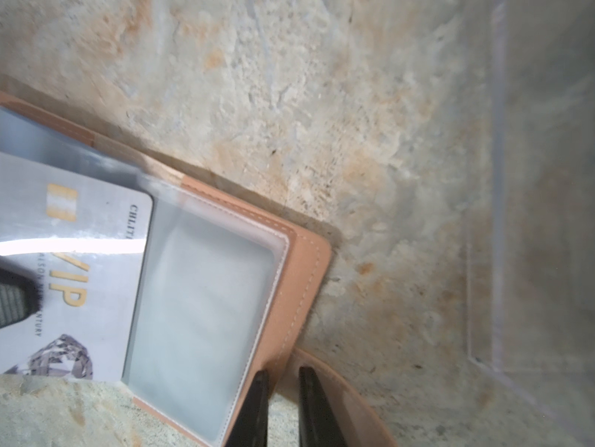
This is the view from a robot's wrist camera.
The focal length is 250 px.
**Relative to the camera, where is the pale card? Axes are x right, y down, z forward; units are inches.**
[-3.2, 1.1, 4.2]

